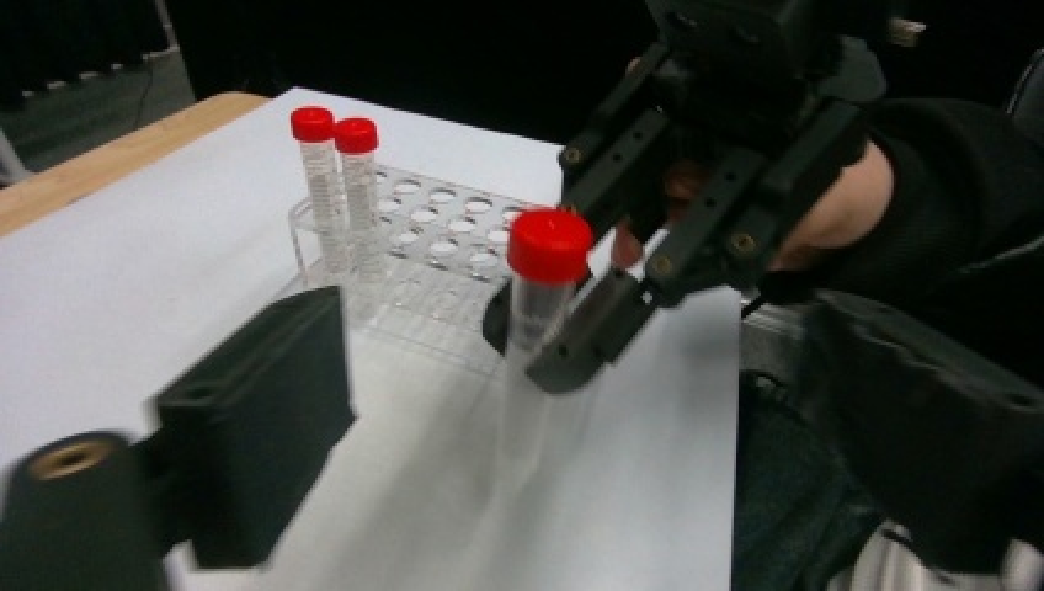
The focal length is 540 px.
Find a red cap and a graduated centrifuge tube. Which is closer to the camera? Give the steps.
Red cap: pixel (552, 240), depth ≈ 13.2 cm
Graduated centrifuge tube: pixel (353, 129), depth ≈ 25.9 cm
Compare the depths: 13.2 < 25.9
Answer: red cap
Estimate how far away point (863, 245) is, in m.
0.22
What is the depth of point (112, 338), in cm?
31.2
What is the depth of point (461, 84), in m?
1.10
